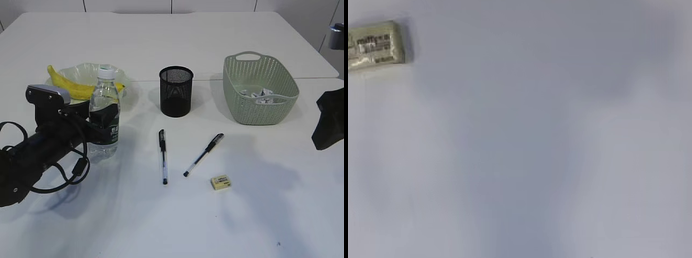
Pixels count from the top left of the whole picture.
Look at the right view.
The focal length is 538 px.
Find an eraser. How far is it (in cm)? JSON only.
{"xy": [370, 46], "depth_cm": 28.9}
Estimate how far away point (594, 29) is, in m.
0.29
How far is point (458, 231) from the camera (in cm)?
31.1
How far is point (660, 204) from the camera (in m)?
0.30
